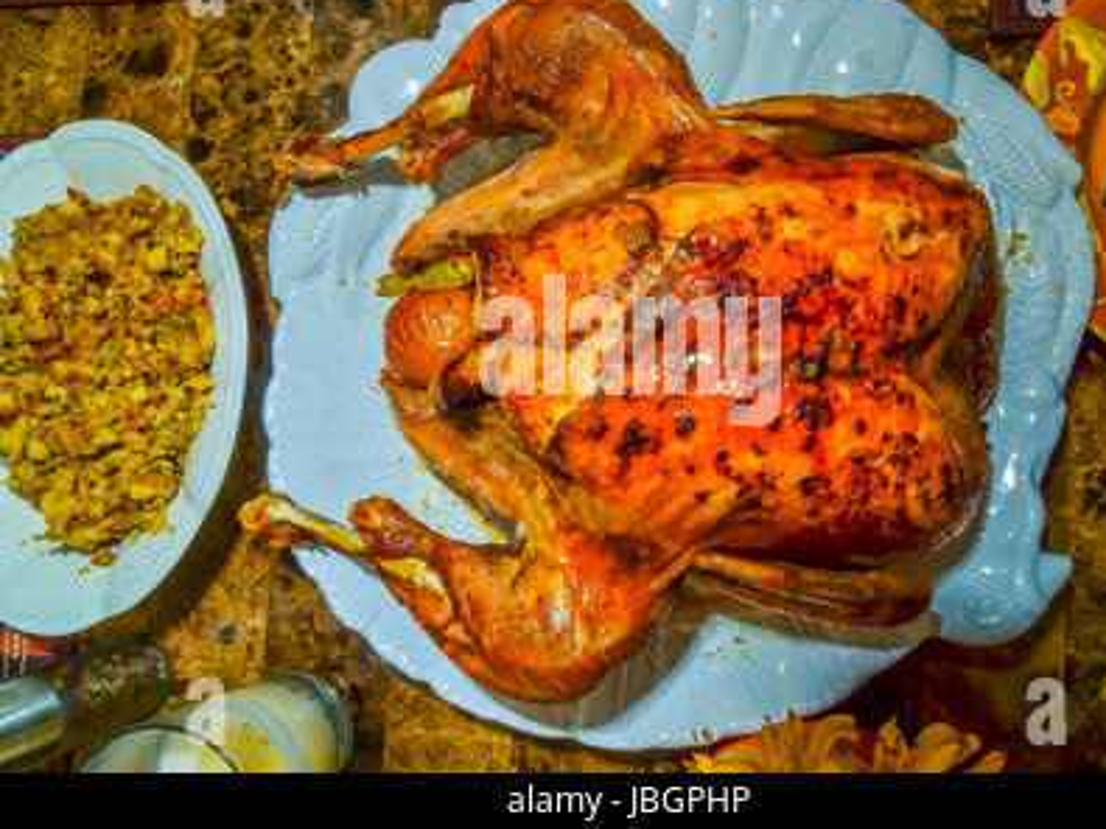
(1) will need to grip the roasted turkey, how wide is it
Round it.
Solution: approx. 13in
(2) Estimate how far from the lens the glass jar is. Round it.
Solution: approx. 32in
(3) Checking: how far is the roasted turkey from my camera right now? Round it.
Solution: approx. 28in
